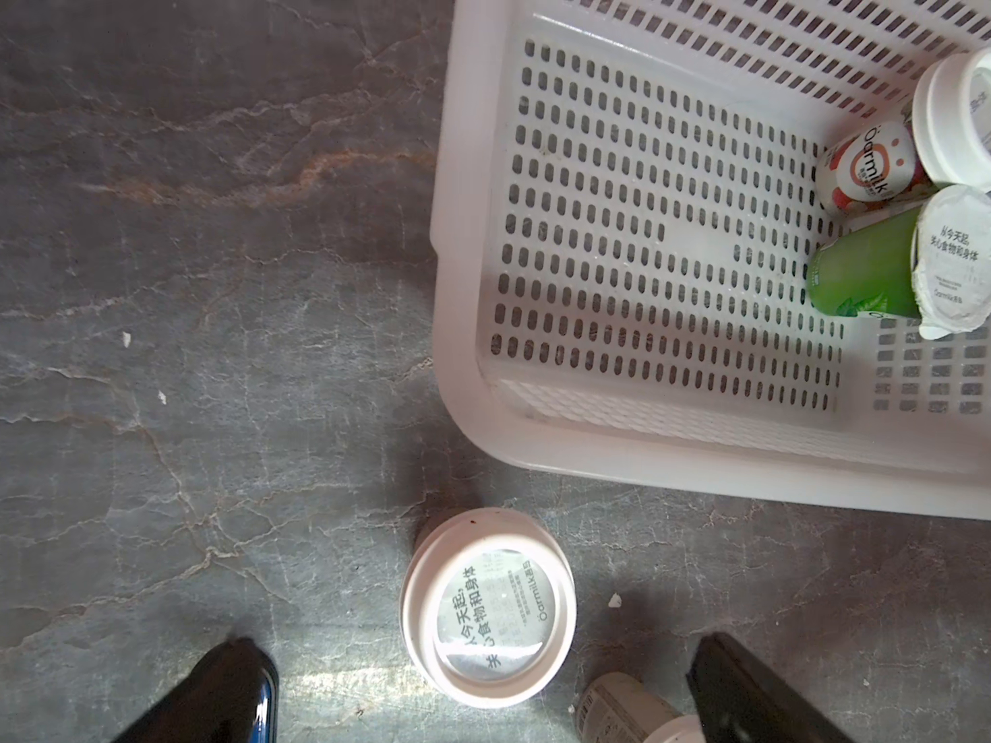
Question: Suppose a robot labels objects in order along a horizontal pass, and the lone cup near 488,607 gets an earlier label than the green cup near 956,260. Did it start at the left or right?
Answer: left

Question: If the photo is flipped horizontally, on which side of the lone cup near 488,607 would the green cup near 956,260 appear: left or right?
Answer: left

